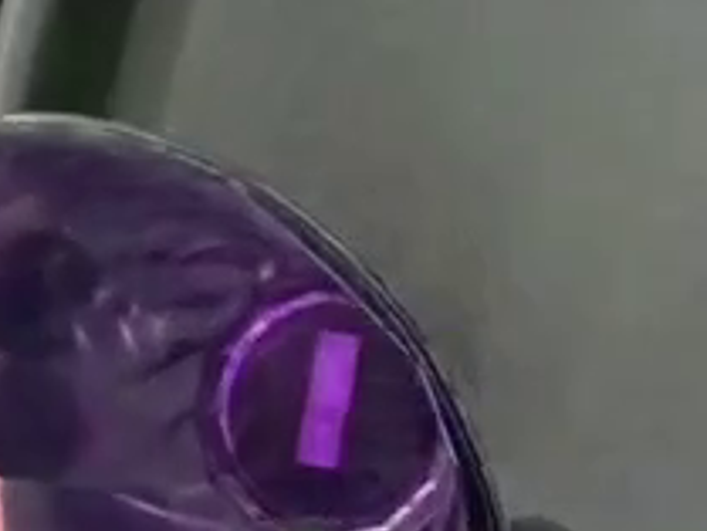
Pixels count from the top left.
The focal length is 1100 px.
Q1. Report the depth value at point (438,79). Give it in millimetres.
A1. 250

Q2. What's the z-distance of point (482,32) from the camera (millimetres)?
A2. 249

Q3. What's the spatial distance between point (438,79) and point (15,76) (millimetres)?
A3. 93

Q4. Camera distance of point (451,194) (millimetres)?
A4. 249

